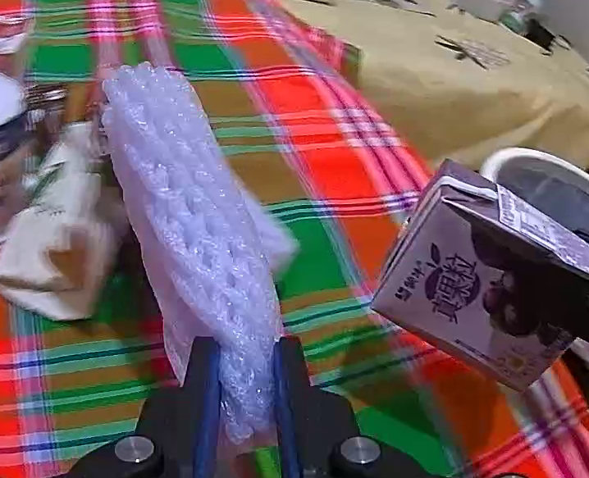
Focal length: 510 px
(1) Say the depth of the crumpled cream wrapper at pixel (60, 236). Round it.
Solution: The depth is 0.18 metres.
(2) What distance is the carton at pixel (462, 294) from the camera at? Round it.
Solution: Roughly 0.17 metres from the viewpoint.
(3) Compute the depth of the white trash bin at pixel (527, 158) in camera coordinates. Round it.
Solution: I'd estimate 0.43 metres.
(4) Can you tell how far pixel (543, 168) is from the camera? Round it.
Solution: I'd say 0.45 metres.
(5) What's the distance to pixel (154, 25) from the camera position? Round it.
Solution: 0.36 metres from the camera.
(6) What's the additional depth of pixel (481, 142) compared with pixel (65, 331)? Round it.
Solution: Pixel (481, 142) is farther by 0.65 metres.
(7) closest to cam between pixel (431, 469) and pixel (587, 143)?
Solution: Pixel (431, 469) is in front.
